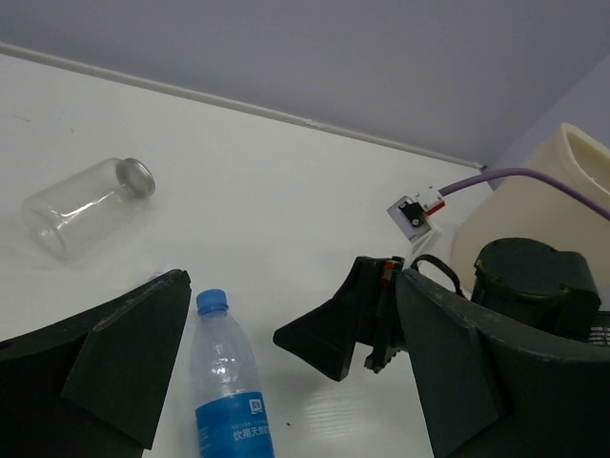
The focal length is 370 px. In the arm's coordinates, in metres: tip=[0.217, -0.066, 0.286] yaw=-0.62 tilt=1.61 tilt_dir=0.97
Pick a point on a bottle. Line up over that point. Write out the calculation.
Bottle: pixel (227, 398)
Spot straight below the gripper: (179, 436)
Error right in the image ≈ 0.028 m
Error up in the image ≈ 0.023 m
Image right, in the arm's axes = (cos(yaw), sin(yaw)) = (cos(-0.62), sin(-0.62)) = (0.814, -0.581)
Image up, in the arm's axes = (-sin(yaw), cos(yaw)) = (0.581, 0.814)
Move = error right × image right + error up × image up = 0.028 × (0.814, -0.581) + 0.023 × (0.581, 0.814) = (0.036, 0.002) m
Goal = tip + move = (0.217, -0.066) + (0.036, 0.002) = (0.253, -0.064) m
Length of the move = √(0.036² + 0.002²) = 0.036 m
Lined up to begin with (within 0.02 m)? 0.036 ≥ 0.02, so no
